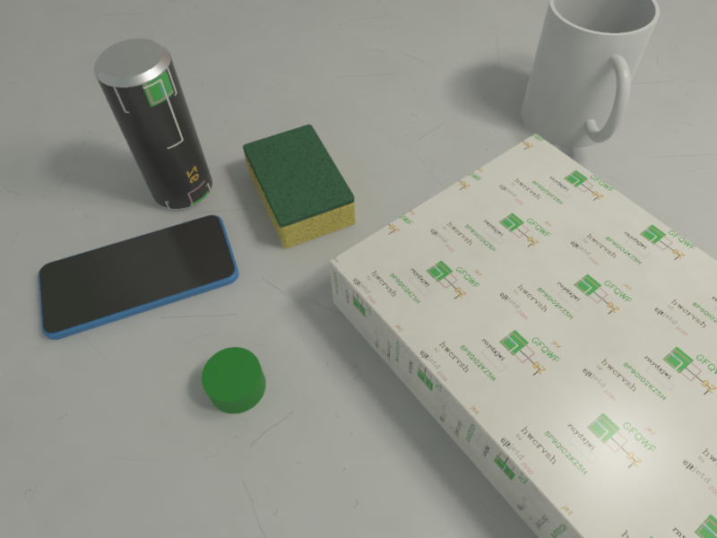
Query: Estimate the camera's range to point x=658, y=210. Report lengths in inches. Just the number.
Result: 18.9
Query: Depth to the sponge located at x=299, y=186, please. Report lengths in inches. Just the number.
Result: 18.2
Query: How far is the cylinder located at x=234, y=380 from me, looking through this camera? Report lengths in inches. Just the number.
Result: 14.9
